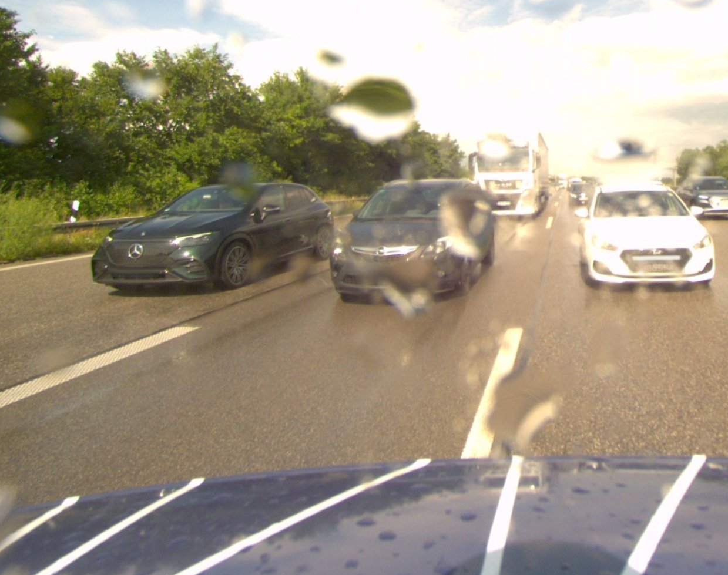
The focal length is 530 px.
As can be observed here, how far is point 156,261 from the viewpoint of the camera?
863 cm

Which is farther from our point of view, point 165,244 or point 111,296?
point 111,296

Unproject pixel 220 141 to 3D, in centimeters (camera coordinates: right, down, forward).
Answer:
(-686, -747, 2933)

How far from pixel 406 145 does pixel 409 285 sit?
51.3 m

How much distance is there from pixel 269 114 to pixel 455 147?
48268 mm

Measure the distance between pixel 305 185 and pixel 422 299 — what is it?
3314cm

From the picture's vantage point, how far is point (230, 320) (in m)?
7.77

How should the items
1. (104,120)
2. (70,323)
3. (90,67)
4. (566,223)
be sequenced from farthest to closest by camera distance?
(90,67), (104,120), (566,223), (70,323)

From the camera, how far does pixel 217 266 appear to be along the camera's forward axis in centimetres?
870

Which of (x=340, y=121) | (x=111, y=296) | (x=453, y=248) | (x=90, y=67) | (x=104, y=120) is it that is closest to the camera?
(x=453, y=248)

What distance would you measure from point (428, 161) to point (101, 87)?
47.3 metres

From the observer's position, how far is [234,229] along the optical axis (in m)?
9.22

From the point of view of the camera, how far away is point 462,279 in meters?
7.32

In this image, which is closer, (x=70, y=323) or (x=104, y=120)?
(x=70, y=323)

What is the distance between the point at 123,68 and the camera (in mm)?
32166

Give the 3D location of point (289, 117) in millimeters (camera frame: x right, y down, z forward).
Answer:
(-4245, -10376, 34072)

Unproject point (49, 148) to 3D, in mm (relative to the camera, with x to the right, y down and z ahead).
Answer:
(-11616, -5620, 24446)

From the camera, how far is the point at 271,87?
38255 millimetres

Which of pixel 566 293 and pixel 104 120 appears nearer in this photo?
pixel 566 293

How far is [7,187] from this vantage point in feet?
66.7

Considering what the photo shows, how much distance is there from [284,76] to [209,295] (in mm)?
32457

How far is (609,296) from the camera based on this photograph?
7.13 m

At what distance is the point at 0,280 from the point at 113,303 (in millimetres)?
4721
